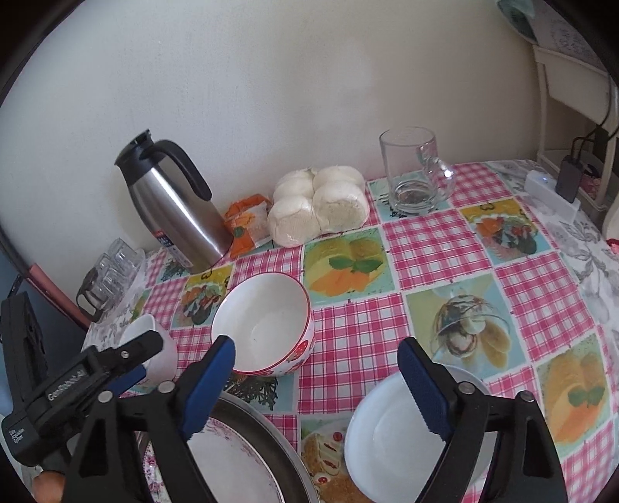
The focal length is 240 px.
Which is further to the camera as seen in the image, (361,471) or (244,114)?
(244,114)

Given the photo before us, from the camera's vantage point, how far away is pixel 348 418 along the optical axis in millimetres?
192

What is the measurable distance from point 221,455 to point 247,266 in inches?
11.02

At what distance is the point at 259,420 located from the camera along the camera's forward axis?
0.16 meters

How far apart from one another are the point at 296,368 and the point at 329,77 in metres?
0.44

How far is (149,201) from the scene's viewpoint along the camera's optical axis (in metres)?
0.31

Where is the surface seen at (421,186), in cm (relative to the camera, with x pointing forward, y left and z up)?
(29.0, -14.9, 12.0)

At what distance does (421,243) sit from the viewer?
287 millimetres

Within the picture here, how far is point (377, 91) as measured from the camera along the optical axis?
0.32 m

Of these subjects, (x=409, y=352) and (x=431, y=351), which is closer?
(x=409, y=352)

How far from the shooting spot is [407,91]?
1.018 ft

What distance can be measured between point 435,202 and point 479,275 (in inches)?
5.25

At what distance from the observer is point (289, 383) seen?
9.24 inches

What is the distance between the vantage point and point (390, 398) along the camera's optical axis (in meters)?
0.16

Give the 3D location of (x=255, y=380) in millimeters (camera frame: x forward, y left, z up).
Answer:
(249, 67, -124)

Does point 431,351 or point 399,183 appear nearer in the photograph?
point 431,351

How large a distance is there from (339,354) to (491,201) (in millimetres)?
325
